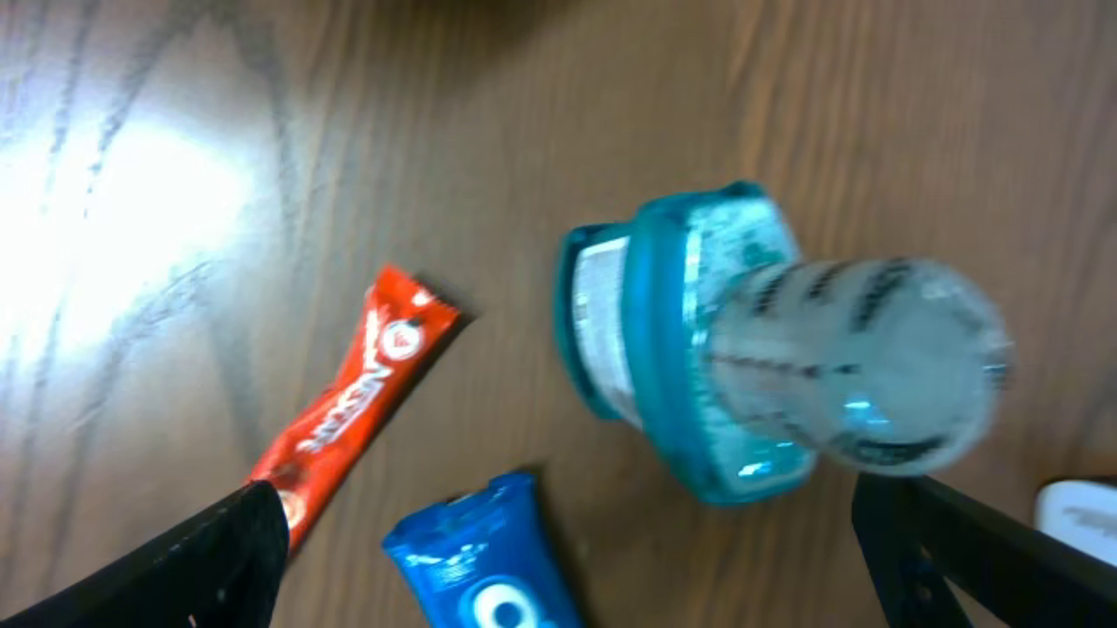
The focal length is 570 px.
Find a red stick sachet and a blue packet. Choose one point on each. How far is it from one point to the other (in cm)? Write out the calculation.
Red stick sachet: pixel (308, 461), depth ≈ 21.6 cm
Blue packet: pixel (466, 548), depth ≈ 21.5 cm
Gap in the image plane ≈ 6.9 cm
Depth gap = 21.6 - 21.5 = 0.1 cm
Straight-line distance = sqrt(gap in the image plane^2 + depth gap^2) = sqrt(6.9^2 + 0.1^2) = 6.9 cm
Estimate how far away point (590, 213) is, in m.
0.25
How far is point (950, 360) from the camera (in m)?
0.08
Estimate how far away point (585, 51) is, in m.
0.24
